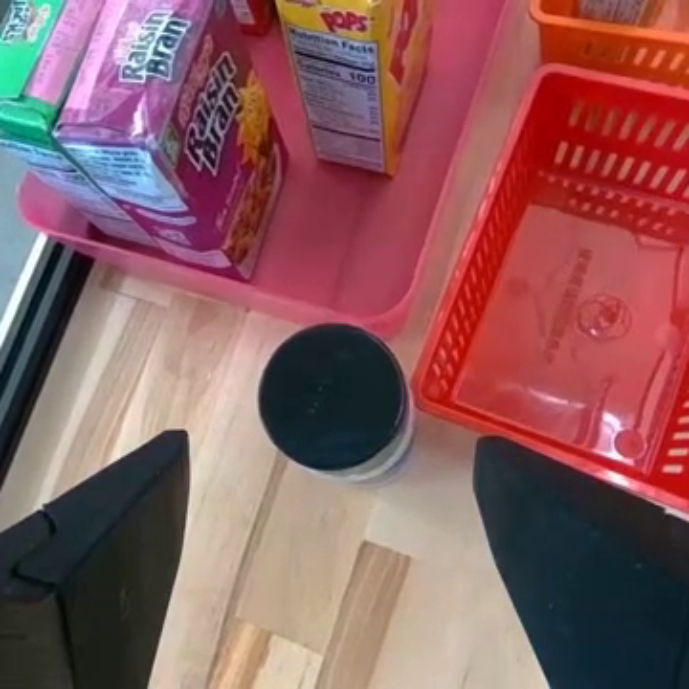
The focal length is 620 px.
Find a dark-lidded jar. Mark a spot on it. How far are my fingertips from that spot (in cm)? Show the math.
Where the fingertips would meet: pixel (335, 459), depth ≈ 11.0 cm
Dark-lidded jar: pixel (333, 400), depth ≈ 18.3 cm
Ahead = object depth - fingertip depth = 18.3 - 11.0 = 7.3 cm
Right of the fingertips ≈ 0.6 cm
Down from the fingertips ≈ -0.4 cm
Total distance = sqrt(ahead^2 + right^2 + down^2) = sqrt(7.3^2 + 0.6^2 + (-0.4)^2) = 7.3 cm
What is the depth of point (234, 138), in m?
0.262
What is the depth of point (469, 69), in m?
0.322
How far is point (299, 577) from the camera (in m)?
0.282
